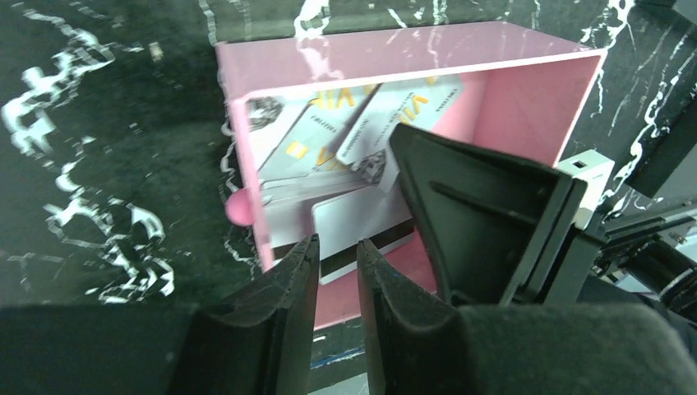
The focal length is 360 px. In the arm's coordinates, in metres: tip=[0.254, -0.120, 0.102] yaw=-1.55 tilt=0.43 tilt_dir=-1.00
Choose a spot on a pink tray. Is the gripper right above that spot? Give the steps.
Pink tray: pixel (501, 49)
Where the gripper would land: (290, 155)
Offset right in the picture ≈ 0.090 m
Offset up in the picture ≈ 0.062 m
Picture right, in the arm's axes = (cos(yaw), sin(yaw)) = (cos(-1.55), sin(-1.55)) = (0.021, -1.000)
Picture up, in the arm's axes = (-sin(yaw), cos(yaw)) = (1.000, 0.021)
Move = offset right × picture right + offset up × picture up = 0.090 × (0.021, -1.000) + 0.062 × (1.000, 0.021) = (0.064, -0.089) m
New position = tip + move = (0.254, -0.120) + (0.064, -0.089) = (0.318, -0.209) m
Distance to move = √(0.064² + (-0.089)²) = 0.110 m
Lined up (within 0.02 m)? 0.110 ≥ 0.02, so no
